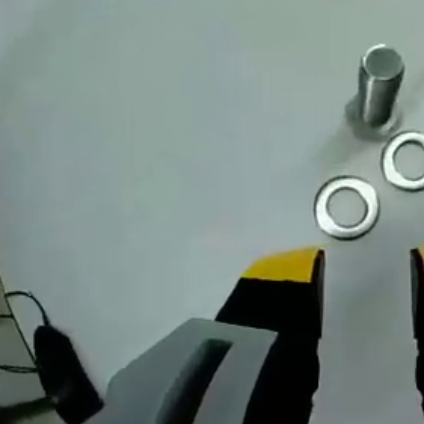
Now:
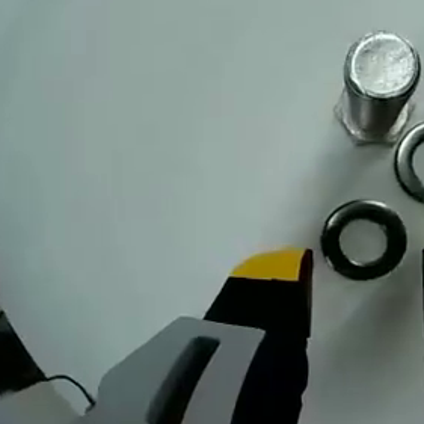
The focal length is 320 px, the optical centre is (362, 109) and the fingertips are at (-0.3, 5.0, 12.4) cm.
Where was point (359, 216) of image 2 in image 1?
[346, 189]
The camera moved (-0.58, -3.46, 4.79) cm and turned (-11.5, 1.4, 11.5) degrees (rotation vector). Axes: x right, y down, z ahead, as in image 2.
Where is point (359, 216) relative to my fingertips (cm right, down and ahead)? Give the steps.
Same point in image 1: (346, 189)
Lens distortion: small
With the camera's turn undone = (346, 189) rotated by (11.5, -1.4, -11.5) degrees = (348, 126)
Shift in y = 126 - 216 = -90 px
Pixels from centre = 126 - 109 = 17 px
Depth = (focal length * move down - pixels from centre * move ahead) / shift = (320 * (-3.46) - 17 * 4.79) / (-90) = (-1107.2 - 81.43) / (-90) = -1188.63 / (-90) = 13.2 cm
Right of the camera: about -0.1 cm
Down from the camera: about 4.6 cm
Offset = (right, down, depth) - fingertips = (-0.1, 4.6, 13.2) - (-0.3, 5.0, 12.4) = (0.2, -0.4, 0.8) cm
If I closed now, would that point be between the fingertips? maybe
